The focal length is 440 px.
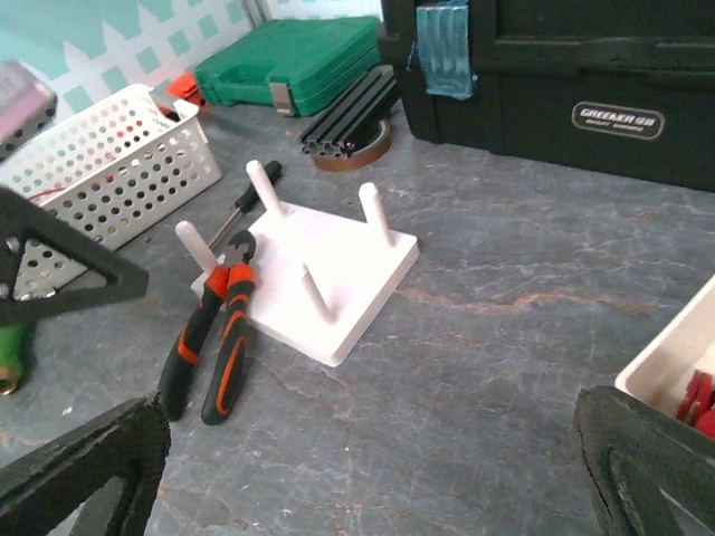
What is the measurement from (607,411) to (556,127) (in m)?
0.320

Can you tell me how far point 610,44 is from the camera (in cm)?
27.4

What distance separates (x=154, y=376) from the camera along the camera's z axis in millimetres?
330

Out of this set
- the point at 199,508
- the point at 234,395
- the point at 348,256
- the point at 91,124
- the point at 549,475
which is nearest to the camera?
the point at 549,475

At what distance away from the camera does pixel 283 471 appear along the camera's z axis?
0.255m

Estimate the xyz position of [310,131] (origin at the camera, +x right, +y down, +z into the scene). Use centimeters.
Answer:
(-4.8, -14.4, 46.4)

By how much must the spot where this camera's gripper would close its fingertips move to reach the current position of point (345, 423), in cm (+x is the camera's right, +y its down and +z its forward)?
(-0.6, 6.4, 17.0)

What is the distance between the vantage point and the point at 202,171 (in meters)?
0.493

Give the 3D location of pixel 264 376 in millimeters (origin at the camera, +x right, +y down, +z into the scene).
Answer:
(-63, 78, 304)

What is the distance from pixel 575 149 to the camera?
1.150ft

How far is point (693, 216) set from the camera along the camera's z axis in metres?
0.303

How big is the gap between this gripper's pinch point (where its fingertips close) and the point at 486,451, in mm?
169

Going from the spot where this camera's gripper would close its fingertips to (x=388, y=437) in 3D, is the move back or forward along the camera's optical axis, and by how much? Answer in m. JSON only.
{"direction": "forward", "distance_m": 0.158}

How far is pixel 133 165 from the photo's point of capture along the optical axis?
0.440m

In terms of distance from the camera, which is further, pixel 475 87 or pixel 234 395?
pixel 475 87

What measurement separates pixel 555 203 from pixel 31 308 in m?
0.352

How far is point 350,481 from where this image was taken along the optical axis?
0.241 m

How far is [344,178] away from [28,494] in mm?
408

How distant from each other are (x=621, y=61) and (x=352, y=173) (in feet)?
0.814

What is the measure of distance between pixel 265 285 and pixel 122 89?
16.52 inches

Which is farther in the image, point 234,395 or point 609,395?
point 234,395

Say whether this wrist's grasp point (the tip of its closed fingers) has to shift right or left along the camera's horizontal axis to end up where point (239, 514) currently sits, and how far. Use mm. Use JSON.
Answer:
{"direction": "left", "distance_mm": 66}

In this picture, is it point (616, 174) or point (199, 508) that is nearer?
point (199, 508)

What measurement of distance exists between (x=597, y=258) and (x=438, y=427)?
163 mm

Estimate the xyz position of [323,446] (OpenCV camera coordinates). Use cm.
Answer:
(-1.9, 10.8, 26.0)

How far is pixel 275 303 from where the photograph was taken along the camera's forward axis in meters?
0.333

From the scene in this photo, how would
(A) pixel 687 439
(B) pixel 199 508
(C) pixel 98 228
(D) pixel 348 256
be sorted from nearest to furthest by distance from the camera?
(A) pixel 687 439 < (B) pixel 199 508 < (D) pixel 348 256 < (C) pixel 98 228
